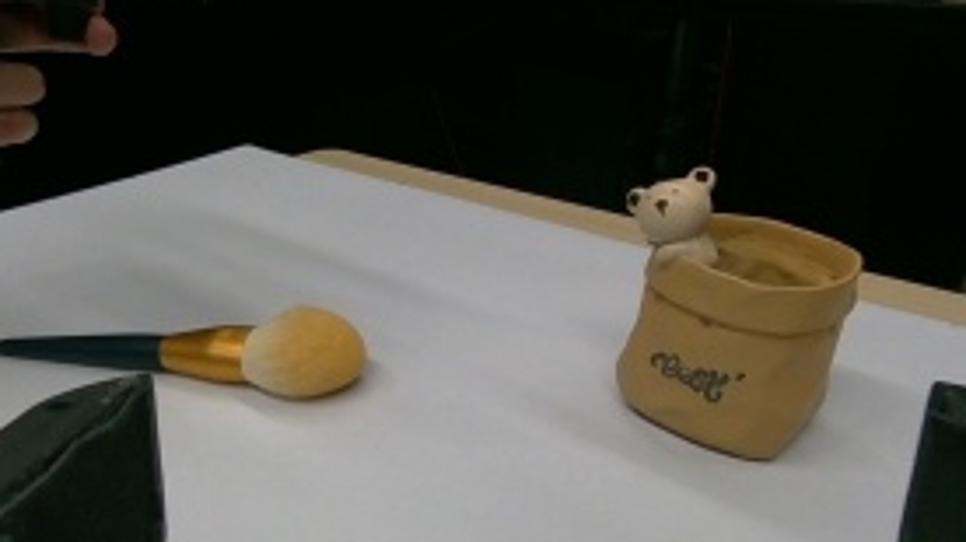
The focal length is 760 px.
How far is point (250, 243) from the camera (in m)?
0.514
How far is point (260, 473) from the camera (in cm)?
30.0
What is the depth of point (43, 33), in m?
0.335
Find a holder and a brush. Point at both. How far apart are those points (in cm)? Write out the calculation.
Holder: at (736, 337), depth ~ 27.9 cm
Brush: at (208, 351), depth ~ 35.1 cm
Difference in the image plane ~ 21.7 cm
Depth difference = 35.1 - 27.9 = 7.2 cm
Total distance = sqrt(difference in the image plane**2 + depth difference**2) = sqrt(21.7**2 + 7.2**2) = 22.9 cm
